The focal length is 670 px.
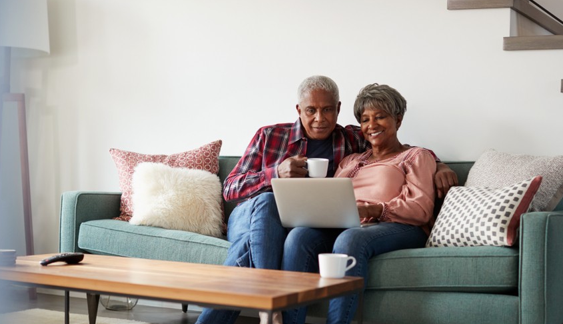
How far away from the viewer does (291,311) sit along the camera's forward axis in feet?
7.08

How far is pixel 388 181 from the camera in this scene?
2.67 m

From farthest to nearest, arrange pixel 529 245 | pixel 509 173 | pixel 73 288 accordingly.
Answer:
pixel 509 173
pixel 529 245
pixel 73 288

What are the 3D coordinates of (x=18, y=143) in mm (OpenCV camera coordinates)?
(-1608, -112, 4109)

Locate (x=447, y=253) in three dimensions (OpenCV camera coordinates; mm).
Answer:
(577, 317, 2315)

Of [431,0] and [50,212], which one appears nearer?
[431,0]

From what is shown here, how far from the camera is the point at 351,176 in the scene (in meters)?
2.82

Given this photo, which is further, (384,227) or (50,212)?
(50,212)

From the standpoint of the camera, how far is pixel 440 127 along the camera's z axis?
313 cm

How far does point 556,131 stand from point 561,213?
707 millimetres

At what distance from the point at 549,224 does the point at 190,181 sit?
5.48 ft

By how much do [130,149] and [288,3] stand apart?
1.27m

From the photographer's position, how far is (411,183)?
2642 millimetres

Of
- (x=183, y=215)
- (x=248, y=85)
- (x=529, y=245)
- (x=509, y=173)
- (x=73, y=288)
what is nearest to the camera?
(x=73, y=288)

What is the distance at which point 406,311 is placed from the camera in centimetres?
234

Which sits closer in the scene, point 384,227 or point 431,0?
point 384,227

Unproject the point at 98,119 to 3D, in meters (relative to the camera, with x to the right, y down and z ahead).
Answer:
(-1.11, -0.26, 4.08)

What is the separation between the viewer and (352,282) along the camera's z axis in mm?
1794

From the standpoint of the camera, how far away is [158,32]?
12.9ft

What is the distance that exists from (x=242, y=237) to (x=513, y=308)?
0.98 m

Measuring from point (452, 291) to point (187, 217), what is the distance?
4.30 feet

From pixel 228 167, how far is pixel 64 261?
1386 millimetres

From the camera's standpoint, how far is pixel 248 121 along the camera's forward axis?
11.9 feet
